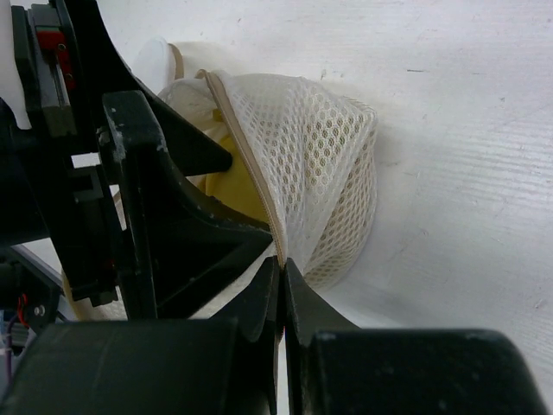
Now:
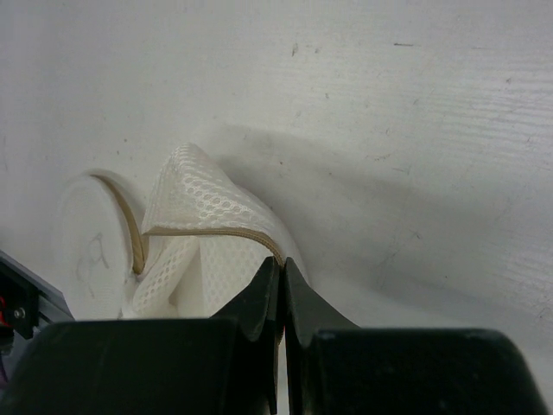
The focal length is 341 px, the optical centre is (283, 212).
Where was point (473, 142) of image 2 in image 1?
[473, 149]
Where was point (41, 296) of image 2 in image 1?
[61, 295]
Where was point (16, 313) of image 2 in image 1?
[37, 310]
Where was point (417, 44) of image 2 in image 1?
[427, 70]
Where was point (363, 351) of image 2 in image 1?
on the gripper
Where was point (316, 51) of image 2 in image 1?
[341, 76]
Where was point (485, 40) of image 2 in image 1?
[482, 67]
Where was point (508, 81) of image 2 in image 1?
[502, 100]
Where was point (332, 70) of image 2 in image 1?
[354, 91]
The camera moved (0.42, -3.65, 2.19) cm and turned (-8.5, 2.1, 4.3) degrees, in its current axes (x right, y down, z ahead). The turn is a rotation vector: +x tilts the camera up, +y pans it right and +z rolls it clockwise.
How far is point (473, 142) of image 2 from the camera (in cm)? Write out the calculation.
In image 1: (473, 149)
Lens distortion: small
With the camera's turn undone = (473, 149) rotated by (8.5, -2.1, -4.3) degrees = (457, 82)
Shift in y = 82 - 142 = -60 px
Pixels from centre = 82 - 212 = -130 px
Depth = (focal length * move down - pixels from centre * move ahead) / shift = (341 * (-3.65) - (-130) * 2.19) / (-60) = (-1244.65 - (-284.7)) / (-60) = -959.95 / (-60) = 16.0 cm
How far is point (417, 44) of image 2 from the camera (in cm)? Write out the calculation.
In image 1: (427, 70)
Lens distortion: small
With the camera's turn undone = (427, 70) rotated by (8.5, -2.1, -4.3) degrees = (410, -2)
Shift in y = -2 - 44 = -46 px
Pixels from centre = -2 - 212 = -214 px
Depth = (focal length * move down - pixels from centre * move ahead) / shift = (341 * (-3.65) - (-214) * 2.19) / (-46) = (-1244.65 - (-468.66)) / (-46) = -775.99 / (-46) = 16.9 cm
